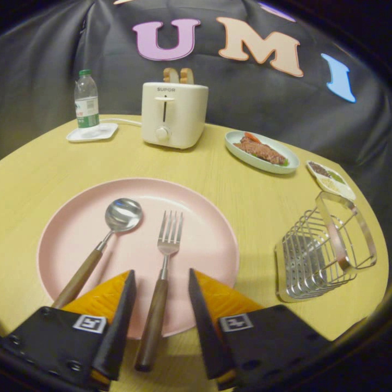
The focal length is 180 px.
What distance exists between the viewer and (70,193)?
0.23m

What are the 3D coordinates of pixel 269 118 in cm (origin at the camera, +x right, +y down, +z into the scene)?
(30.6, -35.2, 60.8)

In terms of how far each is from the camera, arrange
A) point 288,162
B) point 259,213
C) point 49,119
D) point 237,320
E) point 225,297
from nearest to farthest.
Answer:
point 237,320
point 225,297
point 259,213
point 288,162
point 49,119

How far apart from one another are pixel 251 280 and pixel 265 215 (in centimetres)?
12.2

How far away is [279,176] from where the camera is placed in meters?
0.37

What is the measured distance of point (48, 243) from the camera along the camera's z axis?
135 millimetres

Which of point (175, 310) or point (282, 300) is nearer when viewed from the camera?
point (175, 310)

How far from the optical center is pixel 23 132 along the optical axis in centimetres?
46.4

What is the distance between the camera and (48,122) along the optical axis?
1.846ft

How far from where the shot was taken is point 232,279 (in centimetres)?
14.4

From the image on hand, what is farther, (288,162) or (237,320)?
(288,162)

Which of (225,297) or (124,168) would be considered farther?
(124,168)

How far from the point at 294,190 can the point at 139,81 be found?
0.71 meters

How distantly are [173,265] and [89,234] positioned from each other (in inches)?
4.17

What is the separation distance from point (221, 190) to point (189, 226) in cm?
10.8

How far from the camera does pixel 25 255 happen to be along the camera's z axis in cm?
13.2

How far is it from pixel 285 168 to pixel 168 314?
0.36 meters

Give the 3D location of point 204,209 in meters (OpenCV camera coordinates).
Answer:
(0.011, 0.020, 0.224)

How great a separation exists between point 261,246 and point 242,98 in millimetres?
628

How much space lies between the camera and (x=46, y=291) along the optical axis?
92 mm

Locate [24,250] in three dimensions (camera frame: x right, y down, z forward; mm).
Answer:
(-216, 80, 137)

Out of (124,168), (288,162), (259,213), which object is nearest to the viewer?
(259,213)

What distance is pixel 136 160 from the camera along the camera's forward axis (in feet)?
1.10
